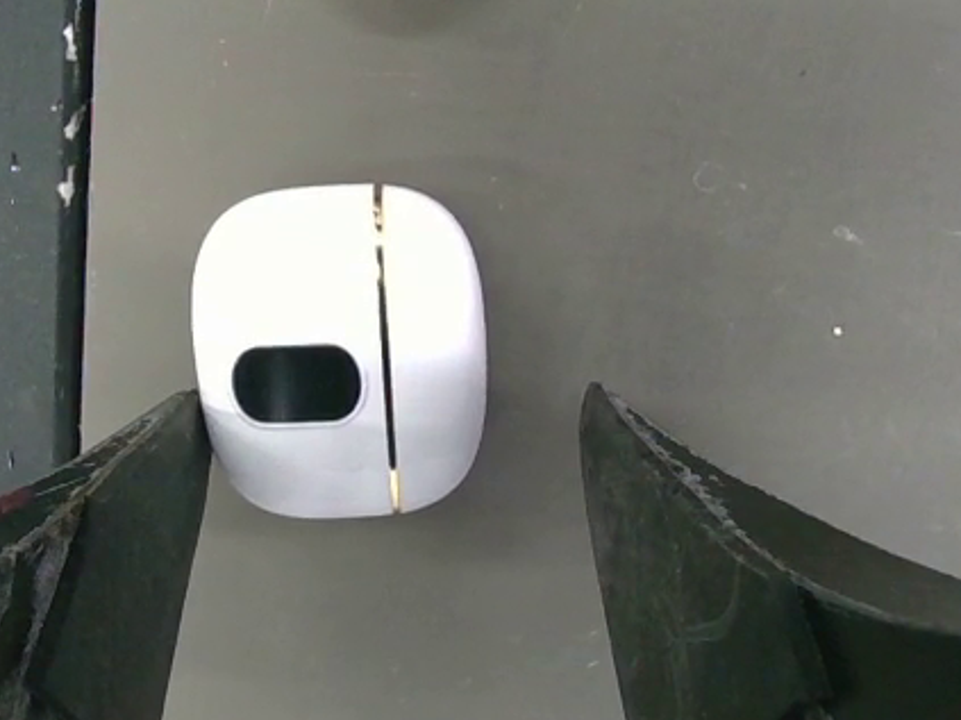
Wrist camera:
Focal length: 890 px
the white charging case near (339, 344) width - 4.4 centimetres
